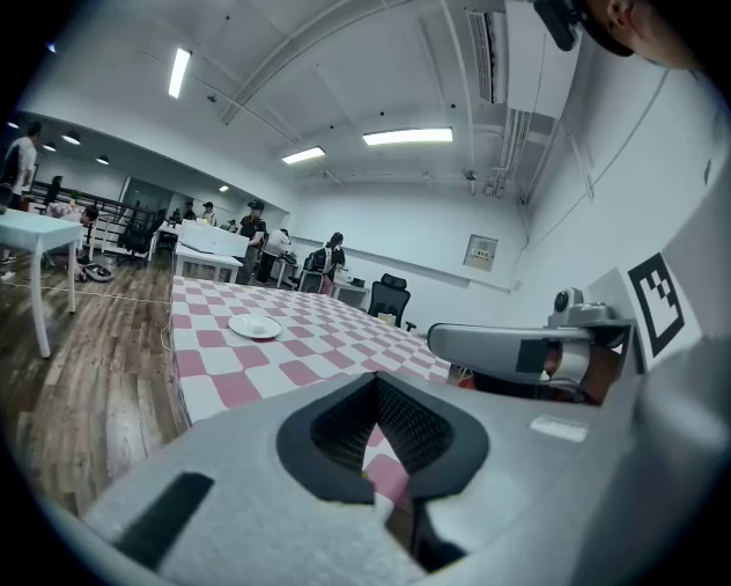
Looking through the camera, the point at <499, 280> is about 7.6 ft away.
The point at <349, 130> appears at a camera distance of 7.8 ft.
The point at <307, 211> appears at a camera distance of 15.1 ft.
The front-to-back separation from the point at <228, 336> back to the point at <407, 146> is 6.6 ft.
